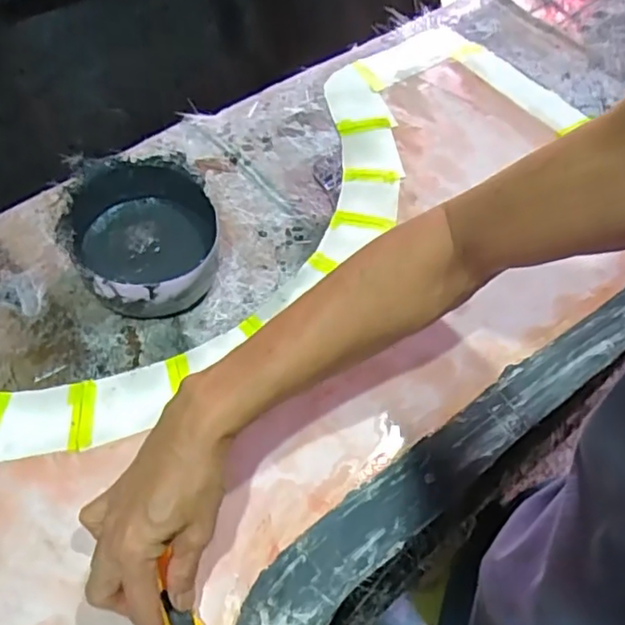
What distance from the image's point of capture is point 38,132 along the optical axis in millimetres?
1265

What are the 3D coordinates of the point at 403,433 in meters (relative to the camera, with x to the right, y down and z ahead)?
(0.074, 0.098, 0.483)

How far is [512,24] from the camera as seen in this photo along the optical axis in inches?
40.00

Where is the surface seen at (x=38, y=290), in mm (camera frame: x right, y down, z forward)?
(-336, -27, 734)

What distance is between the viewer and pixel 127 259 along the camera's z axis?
0.714m

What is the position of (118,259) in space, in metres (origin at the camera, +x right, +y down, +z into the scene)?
(-0.231, -0.063, 0.712)

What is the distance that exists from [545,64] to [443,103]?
41.1cm

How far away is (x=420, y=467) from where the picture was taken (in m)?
0.474

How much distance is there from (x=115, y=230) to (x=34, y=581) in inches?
17.19

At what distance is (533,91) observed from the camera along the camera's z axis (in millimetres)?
713

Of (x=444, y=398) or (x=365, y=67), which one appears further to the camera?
(x=365, y=67)

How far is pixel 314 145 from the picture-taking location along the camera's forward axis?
2.869ft

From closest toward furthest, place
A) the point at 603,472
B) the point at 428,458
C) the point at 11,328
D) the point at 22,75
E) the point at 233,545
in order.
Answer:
the point at 603,472 < the point at 233,545 < the point at 428,458 < the point at 11,328 < the point at 22,75

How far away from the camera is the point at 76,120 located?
1286 mm

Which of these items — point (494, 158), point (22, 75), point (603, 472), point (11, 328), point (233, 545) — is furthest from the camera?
point (22, 75)

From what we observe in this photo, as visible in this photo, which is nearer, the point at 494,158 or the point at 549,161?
the point at 549,161

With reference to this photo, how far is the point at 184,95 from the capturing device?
4.792 ft

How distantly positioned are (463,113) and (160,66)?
3.057 ft

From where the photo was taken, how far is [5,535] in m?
0.430

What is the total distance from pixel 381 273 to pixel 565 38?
0.860 m

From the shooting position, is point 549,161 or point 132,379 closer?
point 549,161

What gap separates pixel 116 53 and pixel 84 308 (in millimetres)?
772

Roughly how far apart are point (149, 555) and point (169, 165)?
492 millimetres
